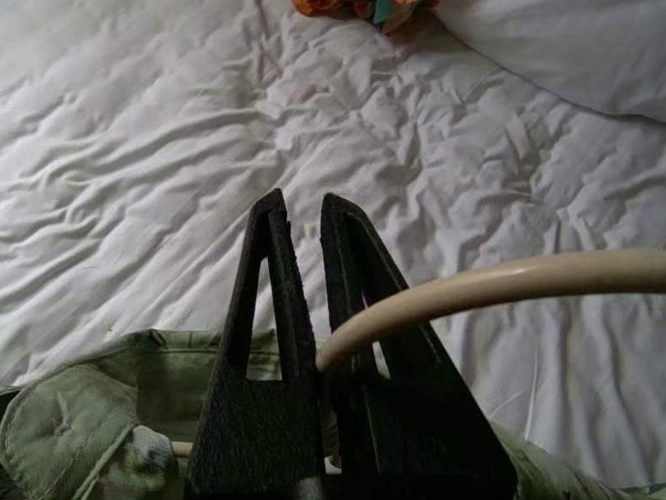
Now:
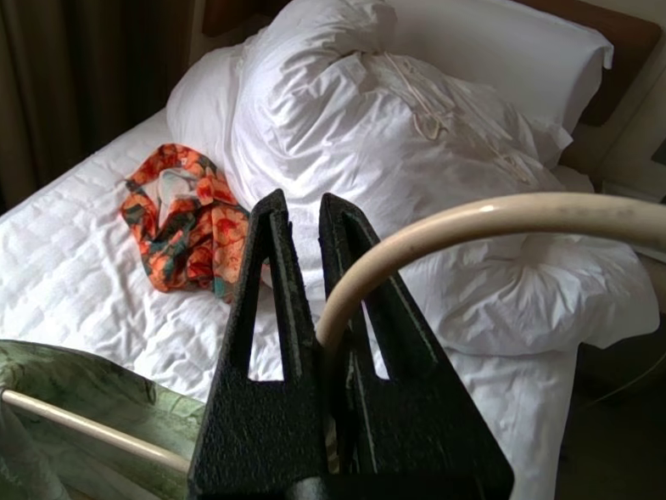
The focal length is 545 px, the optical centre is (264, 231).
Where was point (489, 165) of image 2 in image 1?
out of view
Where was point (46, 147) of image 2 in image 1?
out of view
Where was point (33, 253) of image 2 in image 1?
out of view
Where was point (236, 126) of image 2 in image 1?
out of view
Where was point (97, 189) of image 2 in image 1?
out of view
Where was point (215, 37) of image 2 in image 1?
out of view
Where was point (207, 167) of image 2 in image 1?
out of view
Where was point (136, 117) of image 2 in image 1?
out of view
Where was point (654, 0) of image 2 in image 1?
out of view
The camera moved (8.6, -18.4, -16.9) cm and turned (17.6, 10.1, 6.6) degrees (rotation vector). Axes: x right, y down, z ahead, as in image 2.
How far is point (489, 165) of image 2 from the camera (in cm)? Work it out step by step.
Same point in image 1: out of view, so can't triangulate
Estimated depth ≈ 107.0 cm
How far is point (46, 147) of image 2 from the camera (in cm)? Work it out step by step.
Same point in image 1: out of view, so can't triangulate
Estimated depth ≈ 200.4 cm
